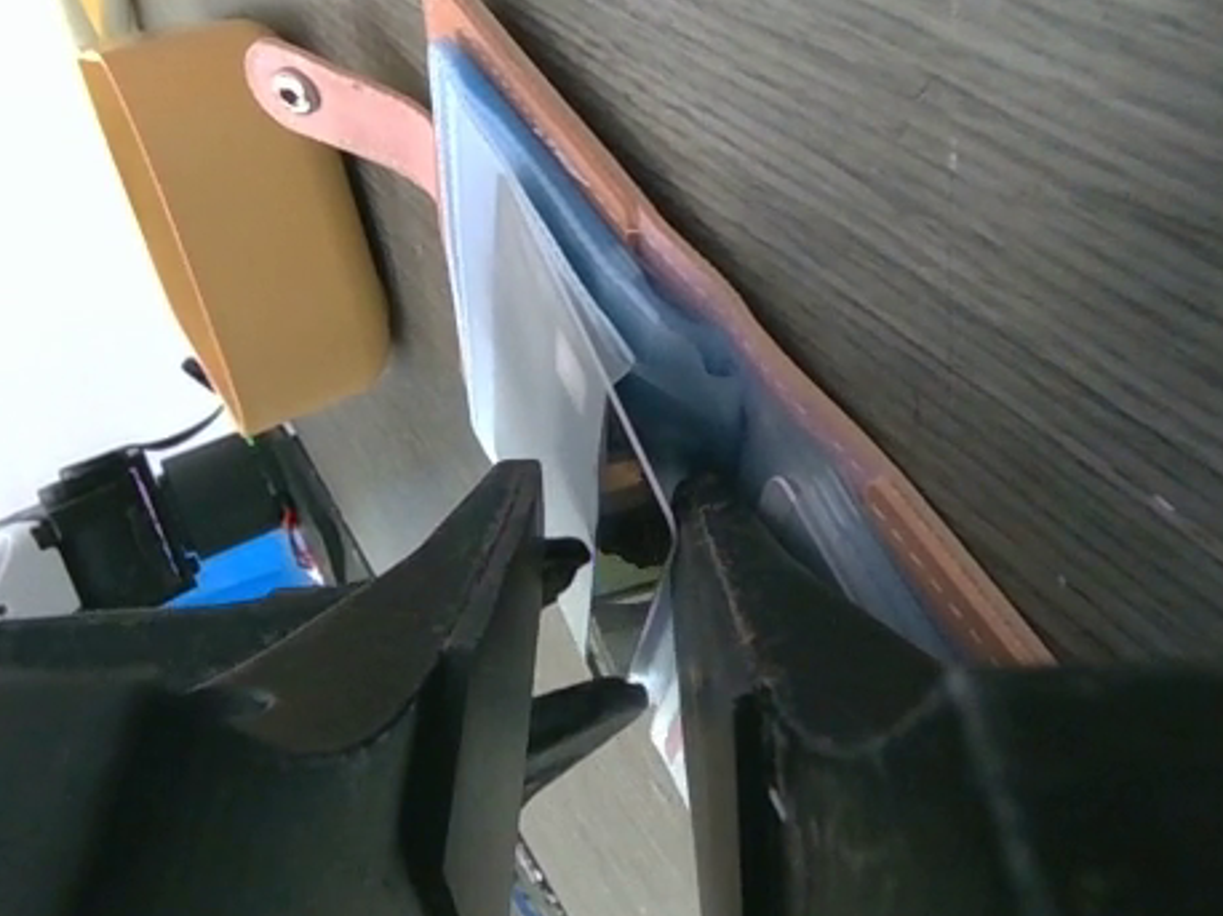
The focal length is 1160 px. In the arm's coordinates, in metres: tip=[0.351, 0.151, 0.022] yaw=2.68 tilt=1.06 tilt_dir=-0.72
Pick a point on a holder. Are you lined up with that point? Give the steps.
Holder: at (682, 265)
Spot straight below the gripper: (601, 485)
Gap right in the picture ≈ 0.004 m
Gap up in the picture ≈ 0.033 m
Picture right, in the arm's axes = (cos(yaw), sin(yaw)) = (cos(2.68), sin(2.68)) = (-0.895, 0.445)
Picture up, in the arm's axes = (-sin(yaw), cos(yaw)) = (-0.445, -0.895)
Move = gap right × picture right + gap up × picture up = 0.004 × (-0.895, 0.445) + 0.033 × (-0.445, -0.895) = (-0.018, -0.028) m
Goal = tip + move = (0.351, 0.151) + (-0.018, -0.028) = (0.333, 0.123) m
Distance to move = √((-0.018)² + (-0.028)²) = 0.033 m
Lined up (within 0.02 m)? 0.033 ≥ 0.02, so no
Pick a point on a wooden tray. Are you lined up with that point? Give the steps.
Wooden tray: at (241, 225)
Spot straight below the gripper: (601, 485)
Gap right in the picture ≈ -0.133 m
Gap up in the picture ≈ -0.027 m (as if seen from straight overhead; perspective puts the point's pixel above the landing spot)
Picture right, in the arm's axes = (cos(yaw), sin(yaw)) = (cos(2.68), sin(2.68)) = (-0.895, 0.445)
Picture up, in the arm's axes = (-sin(yaw), cos(yaw)) = (-0.445, -0.895)
Move = gap right × picture right + gap up × picture up = -0.133 × (-0.895, 0.445) + (-0.027) × (-0.445, -0.895) = (0.131, -0.035) m
Goal = tip + move = (0.351, 0.151) + (0.131, -0.035) = (0.482, 0.116) m
Distance to move = √(0.131² + (-0.035)²) = 0.136 m
Lined up (within 0.02 m)? 0.136 ≥ 0.02, so no
